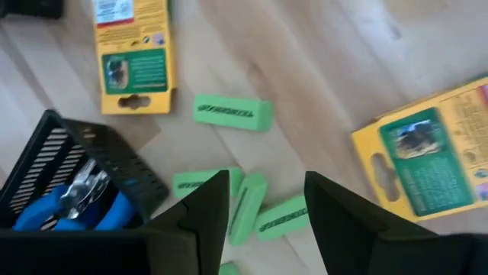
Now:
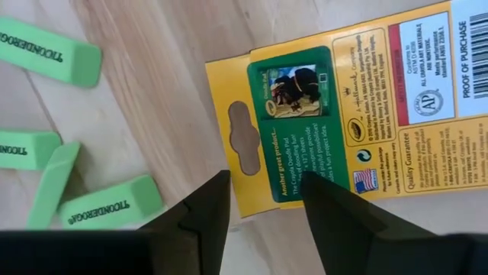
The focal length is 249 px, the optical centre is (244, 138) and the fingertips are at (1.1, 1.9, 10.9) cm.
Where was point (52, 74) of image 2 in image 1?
[241, 126]
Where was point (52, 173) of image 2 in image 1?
[254, 194]
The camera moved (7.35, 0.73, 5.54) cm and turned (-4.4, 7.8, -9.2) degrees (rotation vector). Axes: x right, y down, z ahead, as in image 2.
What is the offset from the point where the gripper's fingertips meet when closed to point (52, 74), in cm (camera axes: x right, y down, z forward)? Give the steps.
In image 1: (241, 126)
Lens distortion: small
Without the rotation = (241, 126) rotated by (4.4, -7.8, 9.2) degrees = (210, 103)
Parallax in x = 210 - 52 = 158 px
Pixels from centre = 210 - 244 = -34 px
Depth = (focal length * move right - pixels from centre * move ahead) / parallax = (249 * 7.35 - (-34) * 5.54) / 158 = (1830.15 - (-188.36)) / 158 = 2018.51 / 158 = 12.8 cm
Right of the camera = (x - centre x) * depth / focal length = (52 - 244) * 12.8 / 249 = -9.9 cm
Down from the camera = (y - centre y) * depth / focal length = (74 - 138) * 12.8 / 249 = -3.3 cm
From the fingertips = (right, down, depth) - fingertips = (-9.9, -3.3, 12.8) - (1.1, 1.9, 10.9) = (-11.0, -5.2, 1.9) cm
Between the fingers? no
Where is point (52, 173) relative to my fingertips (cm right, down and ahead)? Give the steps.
In image 1: (254, 194)
Lens distortion: small
Without the rotation = (254, 194) rotated by (4.4, -7.8, 9.2) degrees = (213, 173)
Parallax in x = 213 - 52 = 161 px
Pixels from centre = 213 - 244 = -31 px
Depth = (focal length * move right - pixels from centre * move ahead) / parallax = (249 * 7.35 - (-31) * 5.54) / 161 = (1830.15 - (-171.74)) / 161 = 2001.89 / 161 = 12.4 cm
Right of the camera = (x - centre x) * depth / focal length = (52 - 244) * 12.4 / 249 = -9.6 cm
Down from the camera = (y - centre y) * depth / focal length = (173 - 138) * 12.4 / 249 = 1.7 cm
From the fingertips = (right, down, depth) - fingertips = (-9.6, 1.7, 12.4) - (1.1, 1.9, 10.9) = (-10.7, -0.2, 1.5) cm
Between the fingers? no
